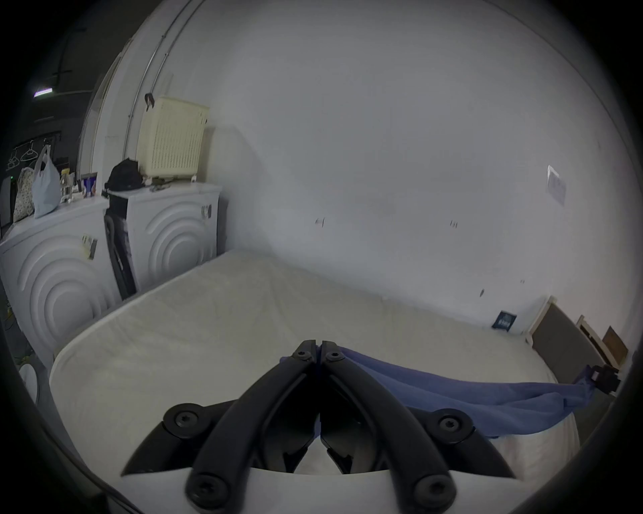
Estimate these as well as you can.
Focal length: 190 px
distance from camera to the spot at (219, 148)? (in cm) 100.8cm.
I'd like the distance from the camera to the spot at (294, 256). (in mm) 1071mm.
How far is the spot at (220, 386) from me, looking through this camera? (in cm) 33.6cm.
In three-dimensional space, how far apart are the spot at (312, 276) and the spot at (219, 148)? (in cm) 103.1cm.
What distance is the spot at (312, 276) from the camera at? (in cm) 93.4cm.
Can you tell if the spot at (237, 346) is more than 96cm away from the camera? Nope.
